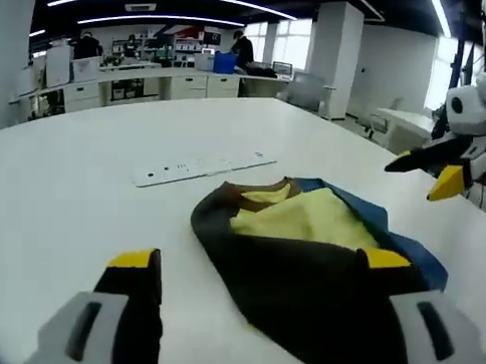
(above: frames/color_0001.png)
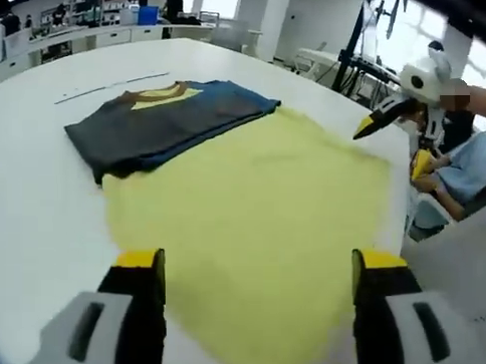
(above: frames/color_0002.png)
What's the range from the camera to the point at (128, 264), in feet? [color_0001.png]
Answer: The distance between the lens and the point at (128, 264) is 0.3 ft.
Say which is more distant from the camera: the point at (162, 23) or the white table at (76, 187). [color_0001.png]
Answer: When the point at (162, 23) and the white table at (76, 187) are compared by camera distance, the farther is the point at (162, 23).
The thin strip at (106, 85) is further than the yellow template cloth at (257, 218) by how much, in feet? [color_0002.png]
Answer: Along the viewing axis, the thin strip at (106, 85) lies beyond the yellow template cloth at (257, 218) by 0.5 ft.
